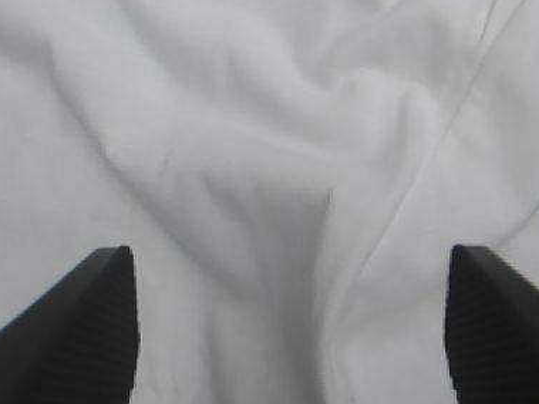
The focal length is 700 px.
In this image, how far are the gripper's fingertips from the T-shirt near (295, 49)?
about 156 millimetres
